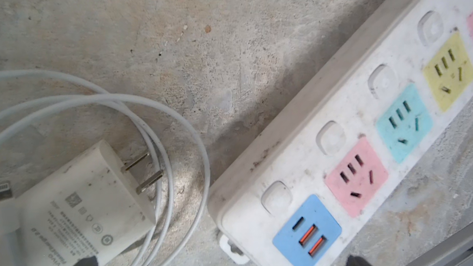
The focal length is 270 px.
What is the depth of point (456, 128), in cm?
22.2
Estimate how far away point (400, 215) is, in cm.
21.8
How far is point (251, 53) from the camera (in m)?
0.16
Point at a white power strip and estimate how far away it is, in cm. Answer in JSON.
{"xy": [296, 196], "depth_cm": 14.7}
